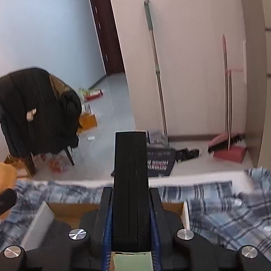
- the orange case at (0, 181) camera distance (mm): 197
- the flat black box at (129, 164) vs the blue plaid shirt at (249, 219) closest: flat black box
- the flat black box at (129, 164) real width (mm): 18
